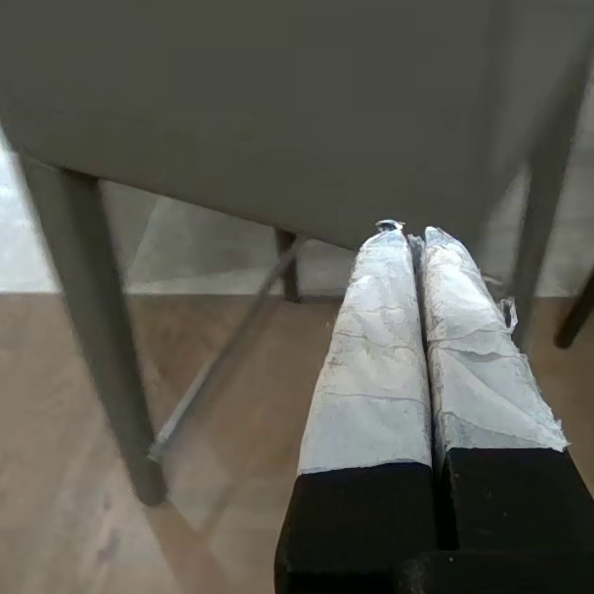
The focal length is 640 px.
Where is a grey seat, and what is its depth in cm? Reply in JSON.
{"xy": [308, 75], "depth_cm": 32.6}
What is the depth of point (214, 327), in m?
1.065
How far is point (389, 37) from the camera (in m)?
0.294
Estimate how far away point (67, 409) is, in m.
0.940
